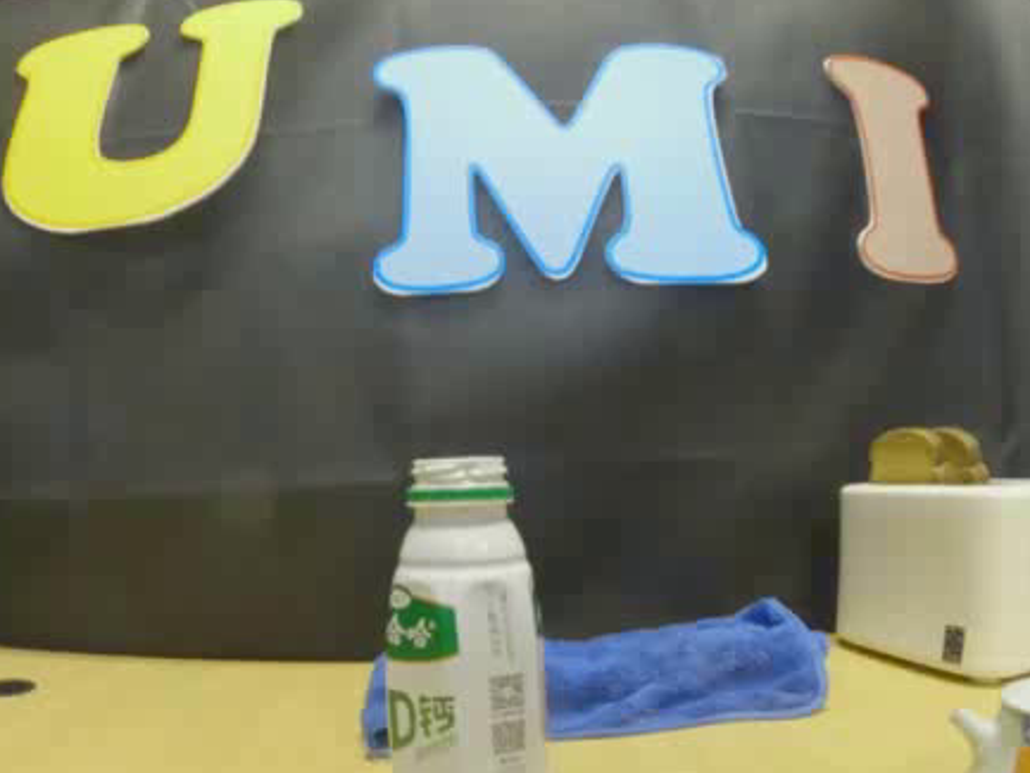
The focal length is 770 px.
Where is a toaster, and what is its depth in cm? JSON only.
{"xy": [959, 552], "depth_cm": 51.9}
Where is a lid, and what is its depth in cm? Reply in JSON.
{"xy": [453, 476], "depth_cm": 28.2}
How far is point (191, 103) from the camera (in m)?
0.67
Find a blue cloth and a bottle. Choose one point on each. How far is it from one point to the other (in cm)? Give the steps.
Blue cloth: pixel (738, 667), depth ≈ 53.8 cm
Bottle: pixel (462, 631), depth ≈ 26.9 cm
Difference in the image plane ≈ 22.0 cm
Depth difference = 53.8 − 26.9 = 26.9 cm
Straight-line distance = √(difference in the image plane² + depth difference²) = √(22.0² + 26.9²) = 34.8 cm
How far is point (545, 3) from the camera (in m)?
0.69
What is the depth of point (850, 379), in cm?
71.3
